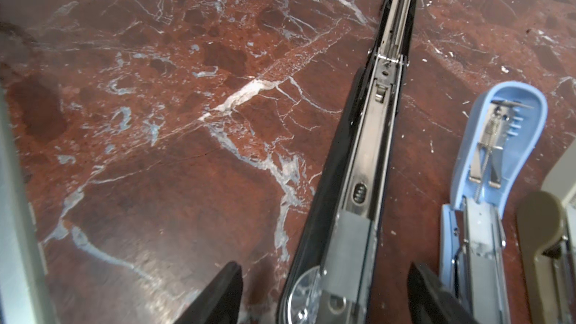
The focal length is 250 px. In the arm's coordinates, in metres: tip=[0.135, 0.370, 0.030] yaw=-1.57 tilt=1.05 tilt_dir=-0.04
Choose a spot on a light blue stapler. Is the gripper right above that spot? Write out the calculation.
Light blue stapler: at (510, 110)
Spot straight below the gripper: (319, 274)
Offset right in the picture ≈ 0.087 m
Offset up in the picture ≈ 0.060 m
Picture right, in the arm's axes = (cos(yaw), sin(yaw)) = (cos(-1.57), sin(-1.57)) = (0.001, -1.000)
Picture up, in the arm's axes = (-sin(yaw), cos(yaw)) = (1.000, 0.001)
Move = offset right · picture right + offset up · picture up = 0.087 · (0.001, -1.000) + 0.060 · (1.000, 0.001) = (0.060, -0.087) m
Target = tip + move = (0.135, 0.370) + (0.060, -0.087) = (0.195, 0.283) m
Distance to move = √(0.060² + (-0.087)²) = 0.106 m
Lined up (within 0.02 m)? 0.106 ≥ 0.02, so no
